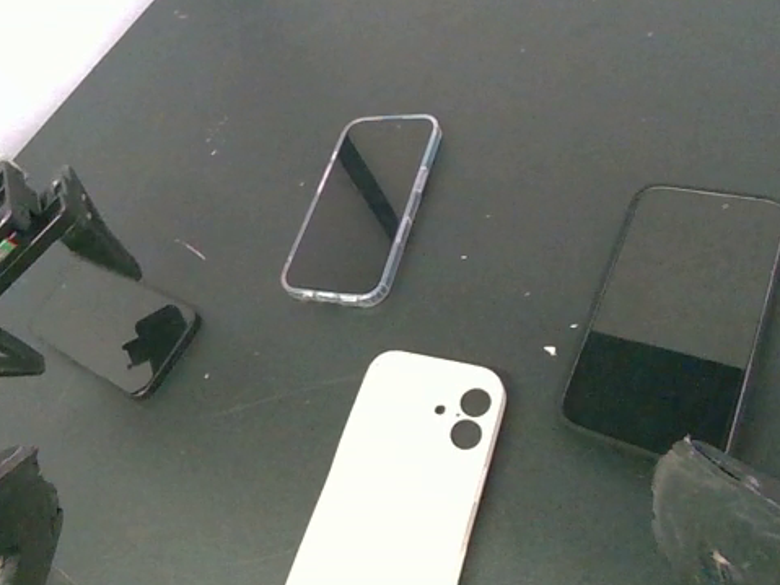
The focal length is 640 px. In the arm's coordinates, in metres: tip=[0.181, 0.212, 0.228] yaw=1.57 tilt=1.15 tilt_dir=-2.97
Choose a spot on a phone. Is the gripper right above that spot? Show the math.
Phone: pixel (373, 574)
Where the gripper would land: below the image
Error right in the image ≈ -0.071 m
Error up in the image ≈ 0.034 m
Image right, in the arm's axes = (cos(yaw), sin(yaw)) = (cos(1.57), sin(1.57)) = (0.001, 1.000)
Image up, in the arm's axes = (-sin(yaw), cos(yaw)) = (-1.000, 0.001)
Move = error right × image right + error up × image up = -0.071 × (0.001, 1.000) + 0.034 × (-1.000, 0.001) = (-0.034, -0.071) m
Goal = tip + move = (0.181, 0.212) + (-0.034, -0.071) = (0.147, 0.141) m
Length of the move = √((-0.034)² + (-0.071)²) = 0.079 m
Lined up (within 0.02 m)? 0.079 ≥ 0.02, so no
